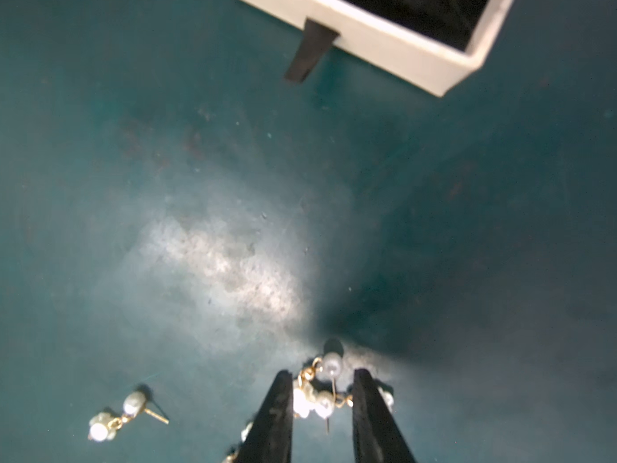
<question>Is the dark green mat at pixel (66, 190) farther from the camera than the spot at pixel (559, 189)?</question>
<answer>yes</answer>
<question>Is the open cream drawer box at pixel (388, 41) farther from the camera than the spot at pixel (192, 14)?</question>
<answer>no</answer>
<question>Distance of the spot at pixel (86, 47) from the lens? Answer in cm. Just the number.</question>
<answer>10.9</answer>
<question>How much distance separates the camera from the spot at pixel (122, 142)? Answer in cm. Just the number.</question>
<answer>11.4</answer>
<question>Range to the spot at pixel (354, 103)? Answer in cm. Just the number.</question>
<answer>9.9</answer>
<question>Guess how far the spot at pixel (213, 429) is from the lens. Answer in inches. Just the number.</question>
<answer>5.3</answer>
